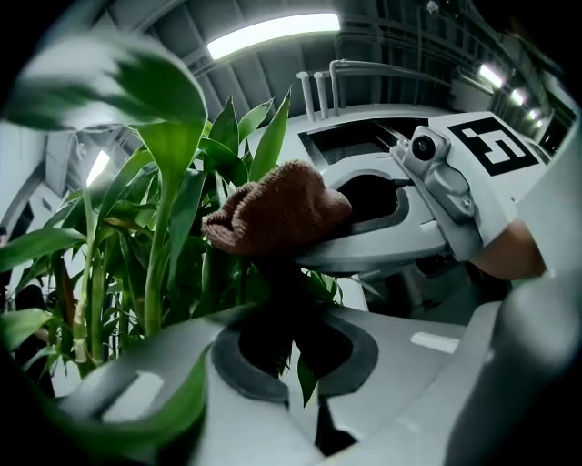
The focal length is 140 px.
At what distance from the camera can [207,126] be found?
28.1 cm

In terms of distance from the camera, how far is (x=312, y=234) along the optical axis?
92mm

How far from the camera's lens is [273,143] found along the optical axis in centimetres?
17.8

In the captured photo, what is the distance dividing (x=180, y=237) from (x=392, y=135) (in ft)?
4.31

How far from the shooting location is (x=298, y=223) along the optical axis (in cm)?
8.1

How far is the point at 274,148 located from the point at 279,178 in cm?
15.1

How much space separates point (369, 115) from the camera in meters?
1.10

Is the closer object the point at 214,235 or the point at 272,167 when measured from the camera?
the point at 214,235

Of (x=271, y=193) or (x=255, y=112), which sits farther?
(x=255, y=112)

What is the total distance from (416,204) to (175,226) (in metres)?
0.20

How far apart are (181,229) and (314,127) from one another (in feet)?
4.84

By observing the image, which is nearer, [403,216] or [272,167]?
[403,216]

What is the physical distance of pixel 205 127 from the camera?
28.2 cm

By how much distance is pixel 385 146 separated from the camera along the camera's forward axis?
0.90m

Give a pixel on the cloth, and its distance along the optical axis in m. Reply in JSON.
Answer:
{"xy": [277, 218], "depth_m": 0.074}

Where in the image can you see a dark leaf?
(307, 377)

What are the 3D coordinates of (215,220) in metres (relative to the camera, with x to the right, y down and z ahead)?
(-0.042, -0.005, 0.072)

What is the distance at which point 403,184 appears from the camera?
0.335 feet

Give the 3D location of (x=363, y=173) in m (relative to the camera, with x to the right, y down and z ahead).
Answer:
(0.065, -0.052, 0.111)
